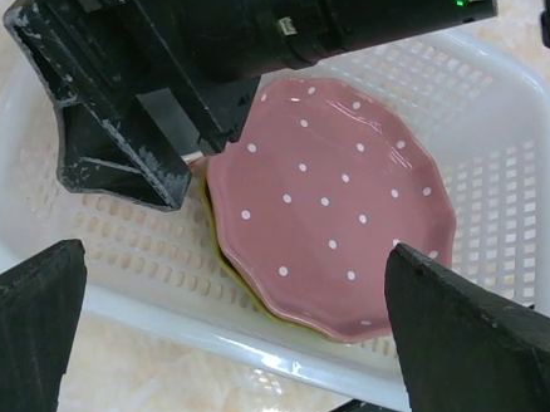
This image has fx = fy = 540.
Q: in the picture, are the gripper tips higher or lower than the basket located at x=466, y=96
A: lower
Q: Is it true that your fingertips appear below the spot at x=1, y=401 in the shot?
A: no
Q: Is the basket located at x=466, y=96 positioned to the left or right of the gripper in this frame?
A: right
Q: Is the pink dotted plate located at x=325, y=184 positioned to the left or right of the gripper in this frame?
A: right
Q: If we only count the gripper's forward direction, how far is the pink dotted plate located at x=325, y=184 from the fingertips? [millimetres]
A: around 175 mm
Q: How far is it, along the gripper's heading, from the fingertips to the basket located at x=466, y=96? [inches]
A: around 10 in
